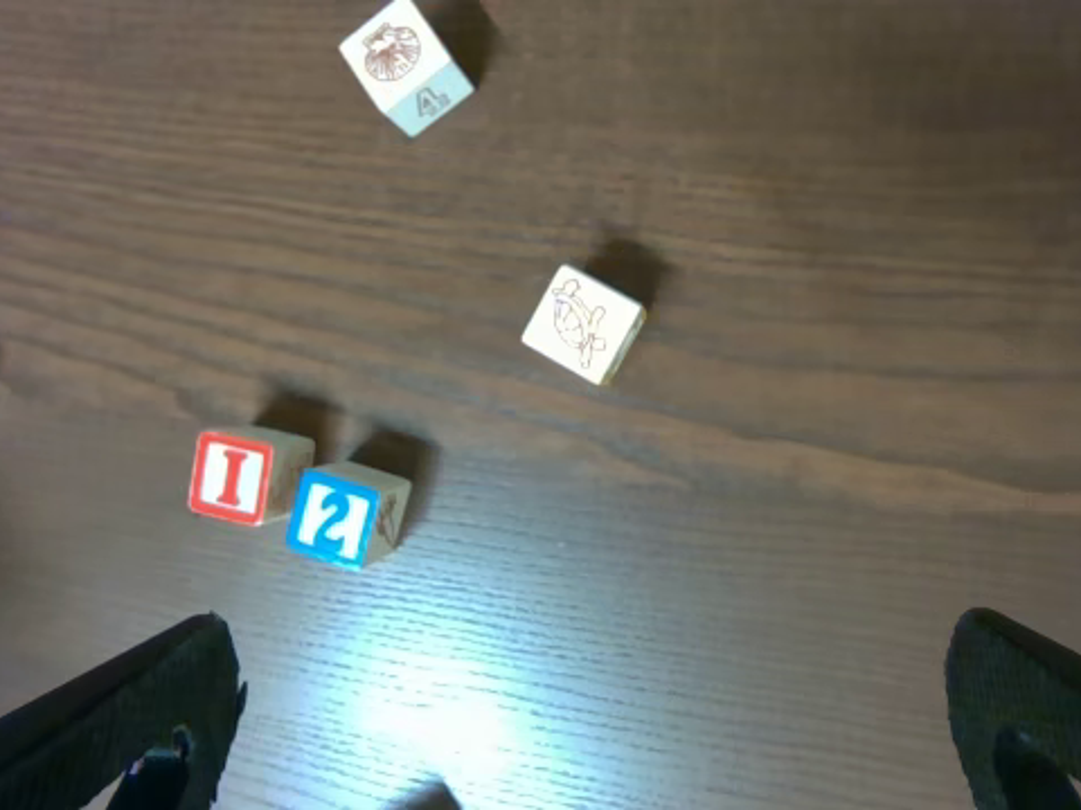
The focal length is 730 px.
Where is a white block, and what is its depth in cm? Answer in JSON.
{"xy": [584, 325], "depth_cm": 23.9}
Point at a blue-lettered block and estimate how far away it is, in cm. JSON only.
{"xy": [350, 507], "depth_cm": 25.3}
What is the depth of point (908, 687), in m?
0.25
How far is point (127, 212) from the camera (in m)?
0.30
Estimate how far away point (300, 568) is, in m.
0.29
